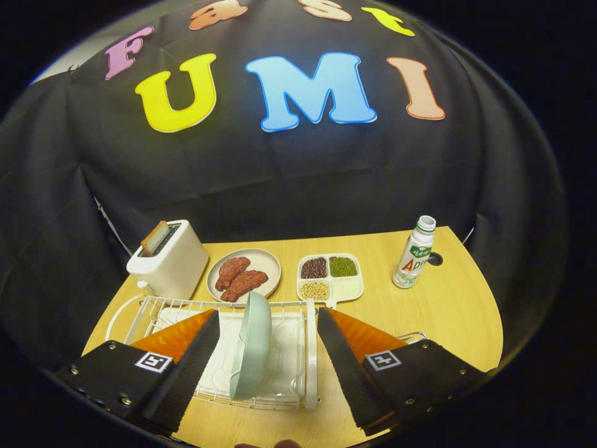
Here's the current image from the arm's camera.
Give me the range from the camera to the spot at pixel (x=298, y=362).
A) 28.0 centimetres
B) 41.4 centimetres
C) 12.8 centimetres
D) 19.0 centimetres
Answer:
A) 28.0 centimetres
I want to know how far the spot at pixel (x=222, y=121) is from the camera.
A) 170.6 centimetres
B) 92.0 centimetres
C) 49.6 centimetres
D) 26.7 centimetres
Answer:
C) 49.6 centimetres
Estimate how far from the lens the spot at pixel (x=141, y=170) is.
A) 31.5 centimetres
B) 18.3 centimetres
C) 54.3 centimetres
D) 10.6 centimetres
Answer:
C) 54.3 centimetres
